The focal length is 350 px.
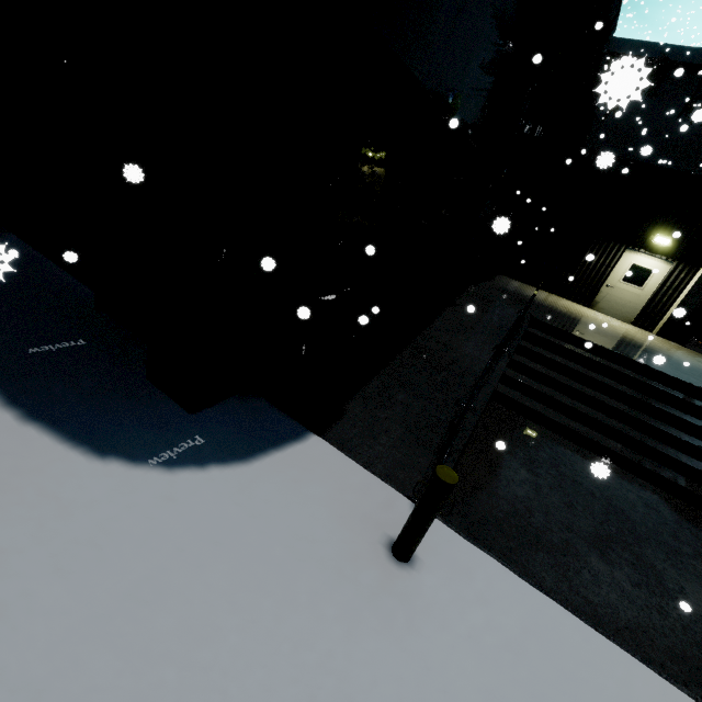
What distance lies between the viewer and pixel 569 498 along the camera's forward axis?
539cm

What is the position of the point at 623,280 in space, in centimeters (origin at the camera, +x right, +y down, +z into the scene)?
(1025, -266, 1320)

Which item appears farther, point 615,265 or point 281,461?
point 615,265

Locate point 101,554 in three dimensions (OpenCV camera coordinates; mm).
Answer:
(-1998, 1629, 2811)

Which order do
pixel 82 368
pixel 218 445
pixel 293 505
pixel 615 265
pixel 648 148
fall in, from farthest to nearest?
pixel 615 265 → pixel 648 148 → pixel 82 368 → pixel 218 445 → pixel 293 505

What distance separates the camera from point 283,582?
303cm

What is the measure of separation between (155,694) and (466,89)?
34.2ft

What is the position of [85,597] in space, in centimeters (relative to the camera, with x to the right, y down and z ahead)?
(-193, 179, 255)

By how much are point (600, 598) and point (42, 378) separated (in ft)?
22.9

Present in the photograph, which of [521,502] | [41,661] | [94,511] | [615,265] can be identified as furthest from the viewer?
[615,265]

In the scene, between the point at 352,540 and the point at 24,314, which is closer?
the point at 352,540

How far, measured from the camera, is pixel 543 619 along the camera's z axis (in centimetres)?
345

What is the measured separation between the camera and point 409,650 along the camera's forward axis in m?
2.87

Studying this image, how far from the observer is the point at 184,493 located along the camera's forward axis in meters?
3.49

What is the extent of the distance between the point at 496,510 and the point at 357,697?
114 inches

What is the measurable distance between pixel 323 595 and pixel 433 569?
1.21 m

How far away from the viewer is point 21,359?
440 cm

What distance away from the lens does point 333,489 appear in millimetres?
4086

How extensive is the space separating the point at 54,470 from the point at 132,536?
1.08 meters

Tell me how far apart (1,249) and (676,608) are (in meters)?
6.88

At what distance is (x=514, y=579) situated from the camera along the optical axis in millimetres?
3752

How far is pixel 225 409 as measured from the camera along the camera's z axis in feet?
15.4

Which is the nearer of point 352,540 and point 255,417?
point 352,540
